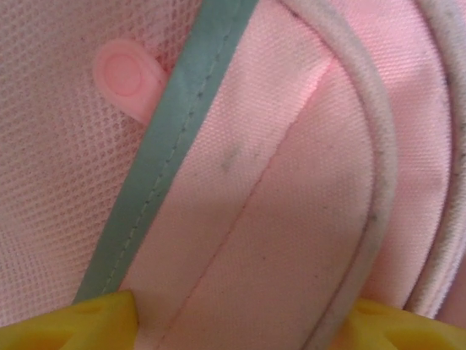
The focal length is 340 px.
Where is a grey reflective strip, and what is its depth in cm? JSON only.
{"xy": [230, 2], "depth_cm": 7.5}
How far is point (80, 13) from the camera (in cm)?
7.8
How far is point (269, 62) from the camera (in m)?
0.078
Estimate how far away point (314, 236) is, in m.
0.084
